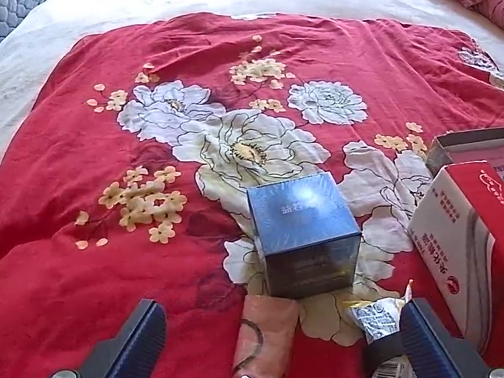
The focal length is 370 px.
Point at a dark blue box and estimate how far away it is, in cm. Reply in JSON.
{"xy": [305, 243], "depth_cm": 25.8}
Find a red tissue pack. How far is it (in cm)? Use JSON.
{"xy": [497, 260], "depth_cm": 23.3}
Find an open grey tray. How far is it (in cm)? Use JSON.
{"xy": [485, 142], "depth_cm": 42.9}
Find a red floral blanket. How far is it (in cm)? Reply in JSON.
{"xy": [147, 266], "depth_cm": 29.7}
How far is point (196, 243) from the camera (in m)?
0.324
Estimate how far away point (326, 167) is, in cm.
39.0
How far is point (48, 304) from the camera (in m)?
0.257
